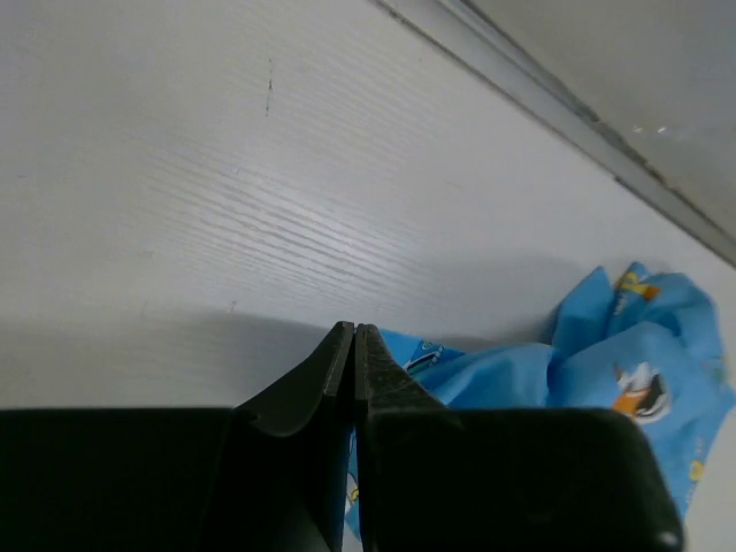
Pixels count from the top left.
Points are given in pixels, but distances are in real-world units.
* **the spot at (153, 207)–the spot at (244, 270) distance:** 4.3cm
* **the spot at (37, 276)–the spot at (185, 289) distance:** 4.9cm
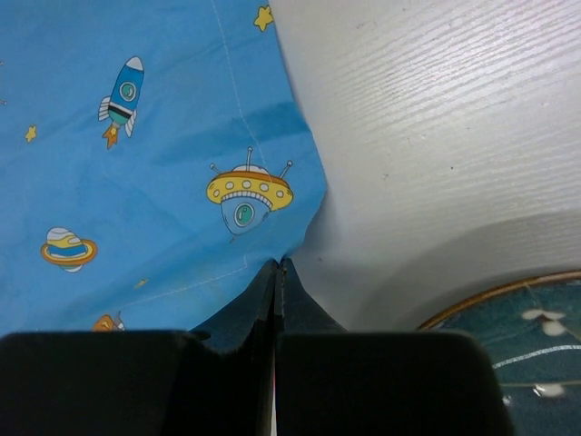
* **the spot at (198, 203)–the spot at (167, 220) distance:** 2.7cm
* **the spot at (464, 140)–the spot at (351, 242) distance:** 7.1cm
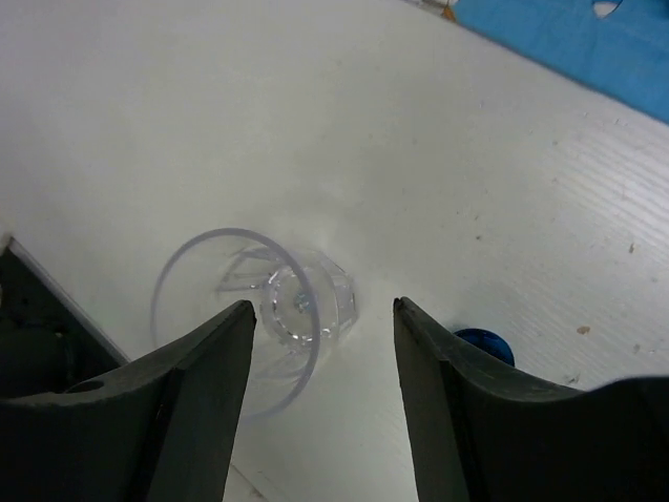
* **the spot at (28, 189)–the spot at (413, 72) distance:** 31.9cm
* **the spot at (319, 304)–the spot at (638, 140) distance:** 18.8cm
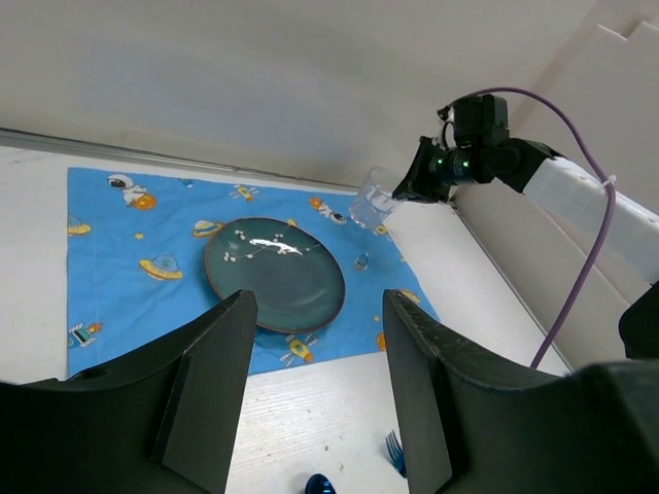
* **the spot at (494, 268)–the spot at (564, 29) distance:** 50.9cm
* **the spot at (344, 122)–the spot at (330, 242) distance:** 24.5cm
